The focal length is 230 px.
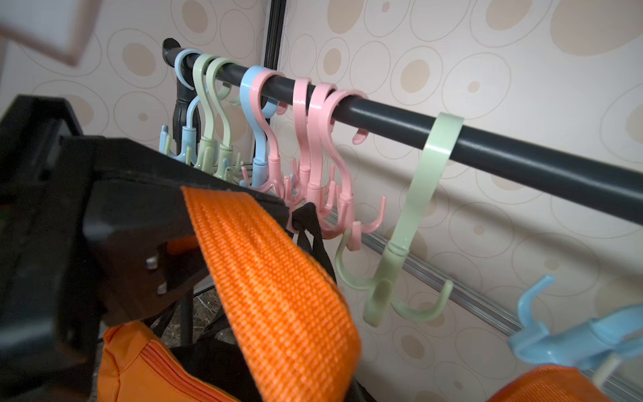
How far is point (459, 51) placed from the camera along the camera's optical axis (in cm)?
40.9

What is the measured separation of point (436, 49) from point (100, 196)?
535mm

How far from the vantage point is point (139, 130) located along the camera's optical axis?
52.3 centimetres

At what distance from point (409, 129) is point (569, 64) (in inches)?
15.75

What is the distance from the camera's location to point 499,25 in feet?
1.214

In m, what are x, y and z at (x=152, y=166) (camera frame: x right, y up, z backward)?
(-0.067, 0.012, -0.089)

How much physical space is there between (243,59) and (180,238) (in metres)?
0.696

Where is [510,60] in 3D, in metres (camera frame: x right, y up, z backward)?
(0.312, 0.213, -0.369)

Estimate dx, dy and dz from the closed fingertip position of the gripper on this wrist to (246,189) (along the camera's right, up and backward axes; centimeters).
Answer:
(-3.9, 5.5, -2.1)

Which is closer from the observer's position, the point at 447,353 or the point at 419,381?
the point at 447,353

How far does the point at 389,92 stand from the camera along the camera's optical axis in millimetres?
498

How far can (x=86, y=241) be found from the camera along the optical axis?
6.6 cm

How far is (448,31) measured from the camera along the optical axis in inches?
16.31

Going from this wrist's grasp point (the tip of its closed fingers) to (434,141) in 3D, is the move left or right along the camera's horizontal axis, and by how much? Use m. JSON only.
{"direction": "right", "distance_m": 0.060}

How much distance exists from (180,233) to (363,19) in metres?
0.594

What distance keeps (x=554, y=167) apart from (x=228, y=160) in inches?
10.32

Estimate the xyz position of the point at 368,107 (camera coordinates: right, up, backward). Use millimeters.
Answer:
(32, 56, -147)

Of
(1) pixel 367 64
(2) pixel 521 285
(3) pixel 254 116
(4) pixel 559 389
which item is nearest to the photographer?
(4) pixel 559 389

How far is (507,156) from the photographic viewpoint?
0.111 metres

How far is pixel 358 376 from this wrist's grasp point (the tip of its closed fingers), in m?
0.778

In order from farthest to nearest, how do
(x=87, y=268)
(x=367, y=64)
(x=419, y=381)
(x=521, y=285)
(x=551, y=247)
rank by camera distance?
(x=419, y=381) > (x=367, y=64) > (x=521, y=285) > (x=551, y=247) > (x=87, y=268)

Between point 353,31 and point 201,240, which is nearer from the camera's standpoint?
point 201,240

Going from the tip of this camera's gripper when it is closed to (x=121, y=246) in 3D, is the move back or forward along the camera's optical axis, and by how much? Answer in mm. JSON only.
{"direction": "back", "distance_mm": 24}

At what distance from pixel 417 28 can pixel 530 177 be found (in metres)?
0.462

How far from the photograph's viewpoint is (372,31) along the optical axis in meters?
0.499

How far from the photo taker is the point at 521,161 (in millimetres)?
108

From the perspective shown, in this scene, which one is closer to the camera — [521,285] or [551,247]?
[551,247]
